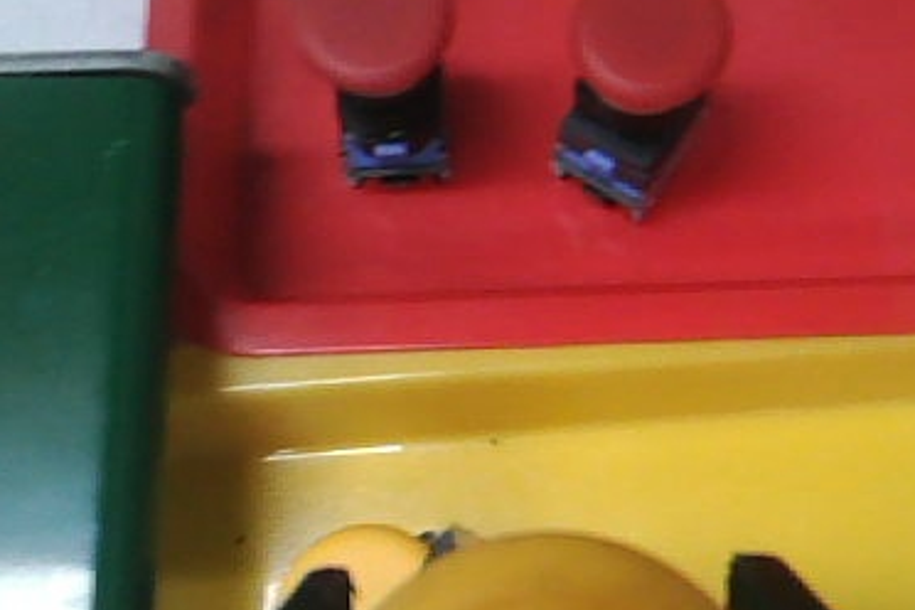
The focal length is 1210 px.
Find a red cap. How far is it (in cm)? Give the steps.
Position in the image: (650, 35)
Opposite edges: (574, 38), (729, 38)
Span in pixels = 729 - 574 = 155 px
Physical span ≈ 3.7 cm
Distance = focal length × physical span / span in pixels = 1210 × 3.7 / 155 = 28.9 cm
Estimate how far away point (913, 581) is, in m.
0.33
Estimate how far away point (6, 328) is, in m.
0.27
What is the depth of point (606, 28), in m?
0.29
